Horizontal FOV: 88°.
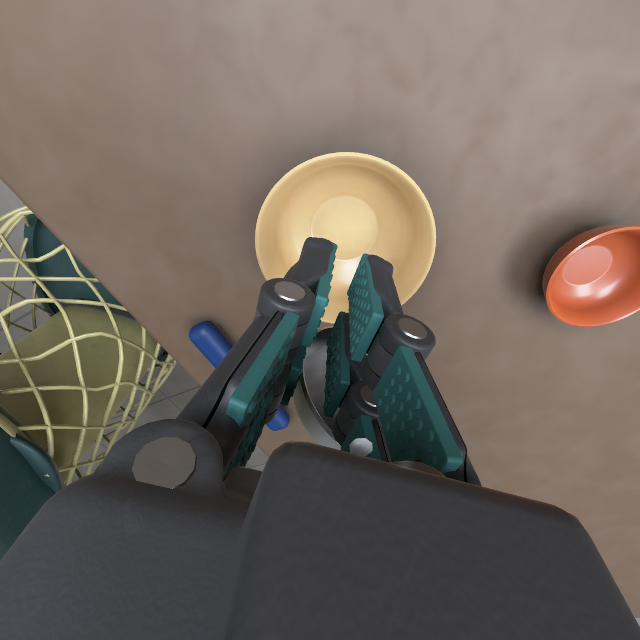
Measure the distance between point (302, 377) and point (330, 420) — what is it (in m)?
0.033

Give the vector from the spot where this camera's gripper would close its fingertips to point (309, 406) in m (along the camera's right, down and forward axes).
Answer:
(-0.008, 0.033, -0.010)

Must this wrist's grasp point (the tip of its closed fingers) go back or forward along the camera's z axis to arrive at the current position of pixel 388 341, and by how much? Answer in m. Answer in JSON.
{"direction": "back", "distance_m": 0.042}

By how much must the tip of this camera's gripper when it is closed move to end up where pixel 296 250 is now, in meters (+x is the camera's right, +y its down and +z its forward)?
(-0.023, -0.055, 0.127)

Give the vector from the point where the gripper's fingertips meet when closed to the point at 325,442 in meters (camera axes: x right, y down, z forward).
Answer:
(-0.002, 0.048, -0.007)

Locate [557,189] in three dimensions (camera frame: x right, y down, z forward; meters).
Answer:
(0.170, -0.093, 0.238)

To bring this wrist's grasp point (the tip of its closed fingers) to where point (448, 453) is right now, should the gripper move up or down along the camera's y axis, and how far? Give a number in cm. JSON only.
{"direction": "down", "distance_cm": 2.6}

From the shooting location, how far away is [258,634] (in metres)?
0.019

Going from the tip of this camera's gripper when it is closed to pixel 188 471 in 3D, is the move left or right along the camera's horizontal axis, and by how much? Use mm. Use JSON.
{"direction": "left", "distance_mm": 22}

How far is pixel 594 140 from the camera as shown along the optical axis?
0.219 m

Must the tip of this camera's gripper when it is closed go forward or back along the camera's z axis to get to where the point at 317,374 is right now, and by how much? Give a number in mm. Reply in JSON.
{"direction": "forward", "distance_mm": 28}

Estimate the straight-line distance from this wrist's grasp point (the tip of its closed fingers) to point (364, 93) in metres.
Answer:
0.168

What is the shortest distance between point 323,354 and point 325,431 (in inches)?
2.02

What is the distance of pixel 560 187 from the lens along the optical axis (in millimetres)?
237

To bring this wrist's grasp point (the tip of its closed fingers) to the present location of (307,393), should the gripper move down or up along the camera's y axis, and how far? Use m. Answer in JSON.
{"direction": "down", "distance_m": 0.029}

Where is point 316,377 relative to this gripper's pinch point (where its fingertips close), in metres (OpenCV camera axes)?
(-0.006, 0.029, 0.027)

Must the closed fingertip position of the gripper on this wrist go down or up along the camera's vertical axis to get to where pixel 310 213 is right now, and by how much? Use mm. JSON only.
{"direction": "up", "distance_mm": 80}

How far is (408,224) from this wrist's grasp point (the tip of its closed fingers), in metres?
0.138

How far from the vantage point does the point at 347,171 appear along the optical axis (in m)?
0.226

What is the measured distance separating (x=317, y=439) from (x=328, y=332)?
50mm
